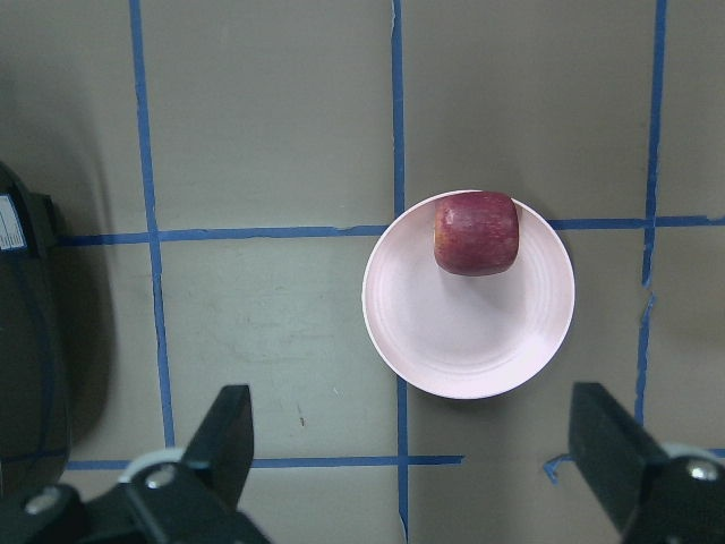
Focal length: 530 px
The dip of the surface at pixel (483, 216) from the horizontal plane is 31 degrees.
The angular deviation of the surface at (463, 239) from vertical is 68 degrees.
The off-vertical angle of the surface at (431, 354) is 74 degrees.
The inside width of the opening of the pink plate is 18.3 centimeters.
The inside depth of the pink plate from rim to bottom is 2.3 centimeters.
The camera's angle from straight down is 9 degrees.
